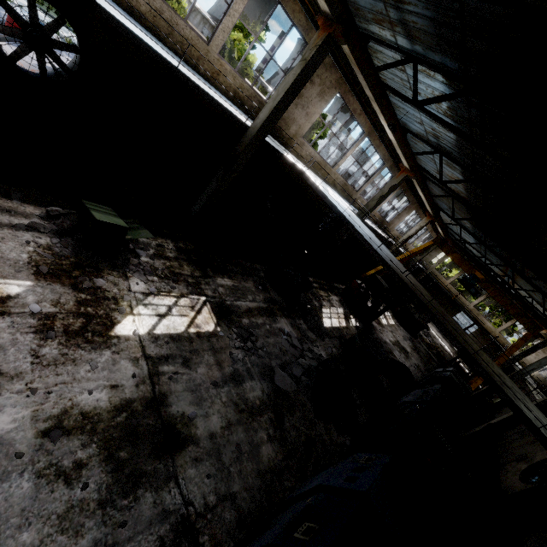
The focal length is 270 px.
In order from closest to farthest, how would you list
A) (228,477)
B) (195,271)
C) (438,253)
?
(228,477)
(195,271)
(438,253)

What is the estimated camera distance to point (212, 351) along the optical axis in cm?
691

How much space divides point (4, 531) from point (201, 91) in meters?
9.88

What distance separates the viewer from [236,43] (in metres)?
23.6

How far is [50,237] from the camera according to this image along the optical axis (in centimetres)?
600

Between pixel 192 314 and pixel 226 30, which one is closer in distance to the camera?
pixel 192 314

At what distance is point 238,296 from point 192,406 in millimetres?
4346

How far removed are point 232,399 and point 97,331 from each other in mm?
3235

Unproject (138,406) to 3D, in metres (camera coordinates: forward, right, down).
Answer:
(4.86, -2.40, 2.36)

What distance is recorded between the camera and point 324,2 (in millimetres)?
7430

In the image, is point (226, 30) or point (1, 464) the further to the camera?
point (226, 30)

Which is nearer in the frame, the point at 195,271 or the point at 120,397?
the point at 120,397

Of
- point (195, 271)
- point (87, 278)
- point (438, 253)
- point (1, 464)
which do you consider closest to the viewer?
point (1, 464)

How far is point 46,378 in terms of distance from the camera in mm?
4242

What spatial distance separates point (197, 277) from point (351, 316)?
10.5m

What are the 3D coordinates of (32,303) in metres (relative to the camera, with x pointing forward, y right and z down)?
(4.80, -4.24, 0.53)

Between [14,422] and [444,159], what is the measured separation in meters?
20.4

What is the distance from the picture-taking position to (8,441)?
353 cm

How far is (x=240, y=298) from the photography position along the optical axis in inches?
371

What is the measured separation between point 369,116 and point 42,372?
57.2ft

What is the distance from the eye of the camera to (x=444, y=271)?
5438 cm

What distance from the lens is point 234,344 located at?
7.59m

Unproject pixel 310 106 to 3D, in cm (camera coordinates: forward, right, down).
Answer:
(1309, 178, -799)
